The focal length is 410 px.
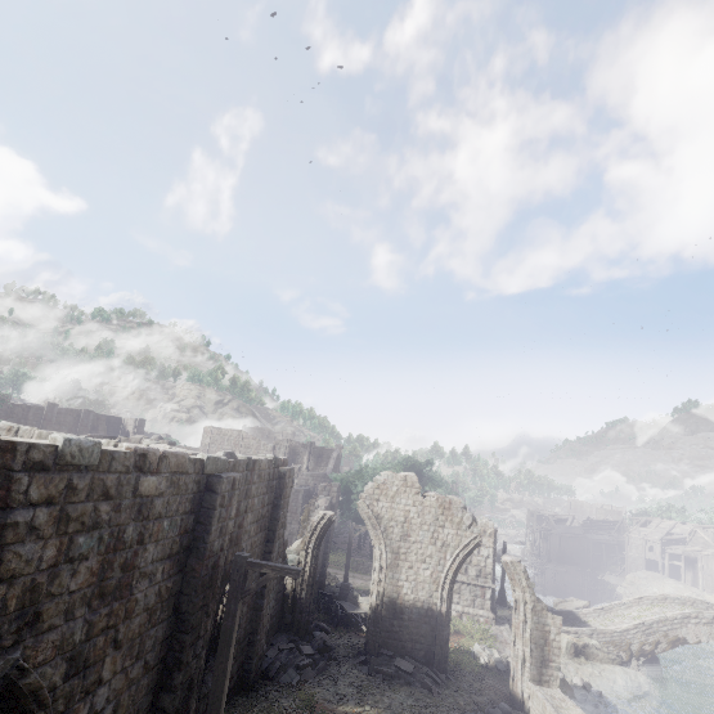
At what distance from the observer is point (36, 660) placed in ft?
16.4

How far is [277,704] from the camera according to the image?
1215 cm

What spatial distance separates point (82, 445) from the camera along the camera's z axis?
5.50 meters

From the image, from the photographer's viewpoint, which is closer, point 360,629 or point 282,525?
point 282,525

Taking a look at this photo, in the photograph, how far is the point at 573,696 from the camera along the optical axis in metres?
19.2

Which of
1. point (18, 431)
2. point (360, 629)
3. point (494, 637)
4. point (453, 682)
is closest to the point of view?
point (18, 431)

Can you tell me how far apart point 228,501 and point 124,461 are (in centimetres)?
383

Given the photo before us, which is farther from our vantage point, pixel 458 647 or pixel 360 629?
pixel 360 629

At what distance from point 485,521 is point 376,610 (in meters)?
13.9

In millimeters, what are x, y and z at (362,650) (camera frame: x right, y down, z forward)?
(198, 12631, 17017)

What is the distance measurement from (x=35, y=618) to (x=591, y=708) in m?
24.2

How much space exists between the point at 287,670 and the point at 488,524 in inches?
662

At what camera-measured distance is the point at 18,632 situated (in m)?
4.82

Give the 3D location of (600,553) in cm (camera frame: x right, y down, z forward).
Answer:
(4592, 3788, 7737)

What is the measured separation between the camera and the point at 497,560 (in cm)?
6542

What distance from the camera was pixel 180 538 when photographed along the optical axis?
8.36m

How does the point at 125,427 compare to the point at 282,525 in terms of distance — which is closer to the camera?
the point at 282,525

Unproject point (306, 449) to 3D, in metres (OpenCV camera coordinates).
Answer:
(-8.71, 16.44, 69.80)

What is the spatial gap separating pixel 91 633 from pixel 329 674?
39.6 ft

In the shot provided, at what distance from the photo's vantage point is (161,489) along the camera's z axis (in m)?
7.44

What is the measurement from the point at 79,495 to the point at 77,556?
2.95 feet

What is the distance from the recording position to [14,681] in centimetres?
471

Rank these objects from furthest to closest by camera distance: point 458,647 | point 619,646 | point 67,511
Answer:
point 619,646 → point 458,647 → point 67,511
